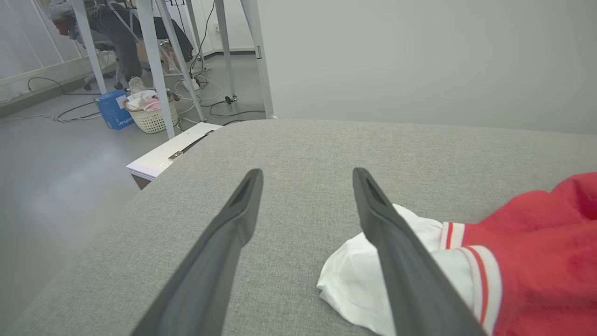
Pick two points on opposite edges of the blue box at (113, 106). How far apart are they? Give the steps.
Actual size: about 21.4 cm
Edges: (108, 92), (122, 128)
Size in pixels = sqrt((122 - 108)^2 + (128 - 92)^2) = 39 px
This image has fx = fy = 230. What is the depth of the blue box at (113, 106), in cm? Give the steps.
Distance from the camera = focal length * actual size / size in pixels = 230 * 21.4 / 39 = 126.2 cm
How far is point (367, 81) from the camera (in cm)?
60.1
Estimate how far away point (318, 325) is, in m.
0.164
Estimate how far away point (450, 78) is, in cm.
53.8
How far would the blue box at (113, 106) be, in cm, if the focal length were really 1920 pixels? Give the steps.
Distance from the camera = focal length * actual size / size in pixels = 1920 * 21.4 / 39 = 1053.5 cm
